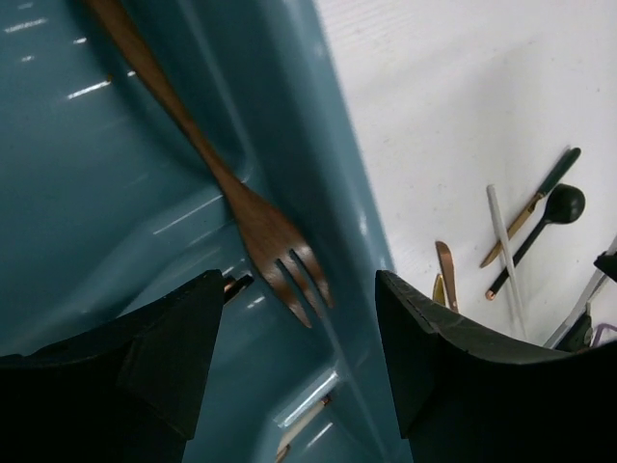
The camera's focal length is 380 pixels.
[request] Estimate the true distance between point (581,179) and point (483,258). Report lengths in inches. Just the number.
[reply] 8.3
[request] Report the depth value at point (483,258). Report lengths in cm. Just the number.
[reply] 38.1
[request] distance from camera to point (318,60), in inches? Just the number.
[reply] 4.6
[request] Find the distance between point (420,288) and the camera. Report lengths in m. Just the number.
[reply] 0.333
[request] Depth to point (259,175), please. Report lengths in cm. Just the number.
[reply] 15.6
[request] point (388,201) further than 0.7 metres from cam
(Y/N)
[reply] N.
